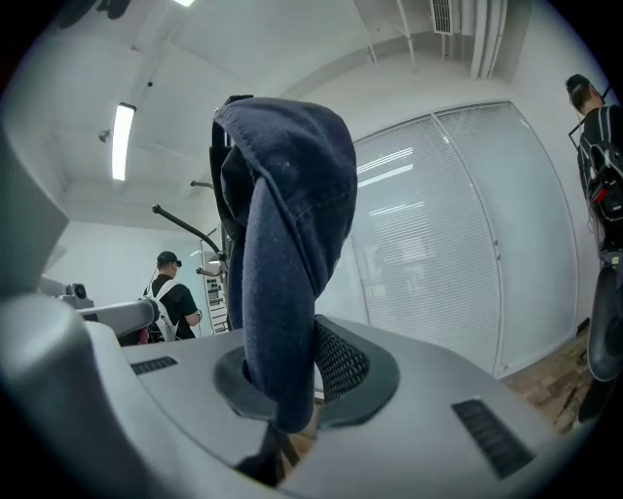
| distance between pixel 359,250 and the cap @ 286,223 (cm) | 106.9 |
| the cap @ 286,223 depth (cm) | 7.2 |
| deeper of pixel 406,267 and pixel 175,236 | pixel 175,236 |
| deeper of pixel 269,251 and pixel 177,228 | pixel 177,228 |
